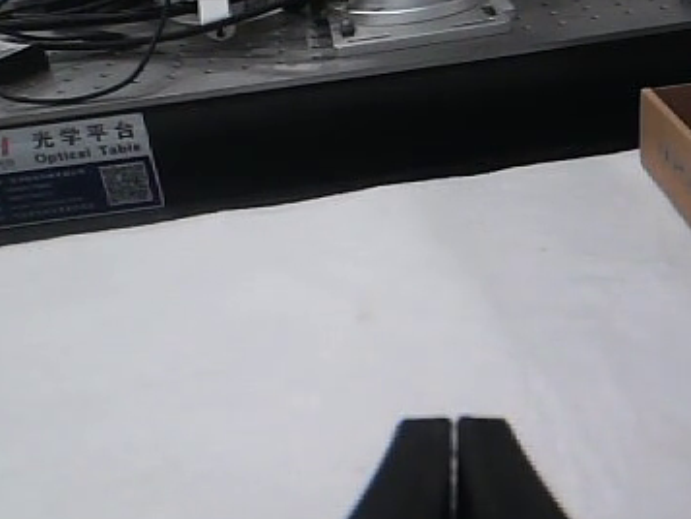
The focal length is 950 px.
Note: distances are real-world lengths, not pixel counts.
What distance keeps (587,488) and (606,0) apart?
1.455 feet

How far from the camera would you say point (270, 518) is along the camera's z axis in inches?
14.66

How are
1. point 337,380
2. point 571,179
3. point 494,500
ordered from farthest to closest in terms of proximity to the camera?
point 571,179
point 337,380
point 494,500

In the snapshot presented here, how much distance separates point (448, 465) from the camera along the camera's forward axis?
0.332 ft

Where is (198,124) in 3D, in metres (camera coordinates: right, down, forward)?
(-0.098, -0.091, 0.653)

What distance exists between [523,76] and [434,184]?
0.110m

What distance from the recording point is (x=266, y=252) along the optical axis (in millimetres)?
552

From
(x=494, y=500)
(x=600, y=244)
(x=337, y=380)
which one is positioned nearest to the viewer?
(x=494, y=500)

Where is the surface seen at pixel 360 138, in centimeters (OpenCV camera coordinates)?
(1.1, -8.3, 65.7)

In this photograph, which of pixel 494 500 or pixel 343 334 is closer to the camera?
pixel 494 500

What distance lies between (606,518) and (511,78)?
366 millimetres

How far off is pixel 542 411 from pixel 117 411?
0.625 ft

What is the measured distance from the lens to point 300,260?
539 millimetres

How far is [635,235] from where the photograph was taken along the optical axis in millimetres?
505

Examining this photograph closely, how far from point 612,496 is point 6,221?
0.483 m

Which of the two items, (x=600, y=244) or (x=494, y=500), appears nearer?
(x=494, y=500)

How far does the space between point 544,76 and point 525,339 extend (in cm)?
25.9

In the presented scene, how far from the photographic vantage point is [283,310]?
497mm

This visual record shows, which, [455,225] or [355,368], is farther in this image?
[455,225]

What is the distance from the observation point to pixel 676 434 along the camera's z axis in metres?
0.370

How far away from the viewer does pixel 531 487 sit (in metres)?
0.096

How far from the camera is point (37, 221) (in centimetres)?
68.5

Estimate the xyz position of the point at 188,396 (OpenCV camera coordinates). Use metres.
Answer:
(-0.070, 0.062, 0.447)
